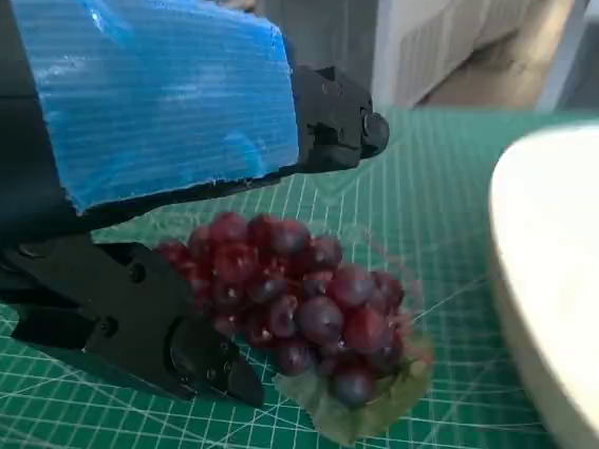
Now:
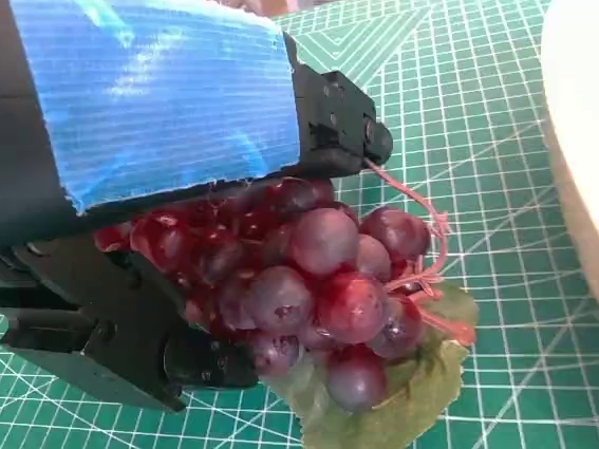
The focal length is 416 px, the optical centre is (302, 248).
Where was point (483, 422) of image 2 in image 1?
[432, 422]
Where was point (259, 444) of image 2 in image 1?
[274, 428]
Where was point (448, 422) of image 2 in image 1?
[410, 421]
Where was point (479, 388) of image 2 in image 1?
[430, 401]
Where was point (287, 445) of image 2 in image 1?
[296, 430]
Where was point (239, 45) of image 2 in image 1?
moved
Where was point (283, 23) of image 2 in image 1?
hidden
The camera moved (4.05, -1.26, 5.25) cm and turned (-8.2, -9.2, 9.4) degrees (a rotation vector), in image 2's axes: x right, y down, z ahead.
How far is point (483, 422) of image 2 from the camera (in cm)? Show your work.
Same point in image 1: (432, 422)
Lens distortion: small
With the camera's turn undone = (432, 422) rotated by (8.2, 9.2, -9.4) degrees = (525, 336)
Parallax in y = 336 - 422 = -86 px
Pixels from centre = 336 - 248 = 88 px
Depth = (focal length * move down - pixels from centre * move ahead) / parallax = (416 * (-1.26) - 88 * 5.25) / (-86) = (-524.16 - 462) / (-86) = -986.16 / (-86) = 11.5 cm
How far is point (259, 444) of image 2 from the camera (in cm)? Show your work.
Same point in image 1: (274, 428)
Lens distortion: small
With the camera's turn undone = (274, 428) rotated by (8.2, 9.2, -9.4) degrees = (364, 359)
Parallax in x = 364 - 259 = 105 px
Pixels from centre = 364 - 302 = 62 px
Depth = (focal length * move right - pixels from centre * move ahead) / parallax = (416 * 4.05 - 62 * 5.25) / 105 = (1684.8 - 325.5) / 105 = 1359.3 / 105 = 12.9 cm
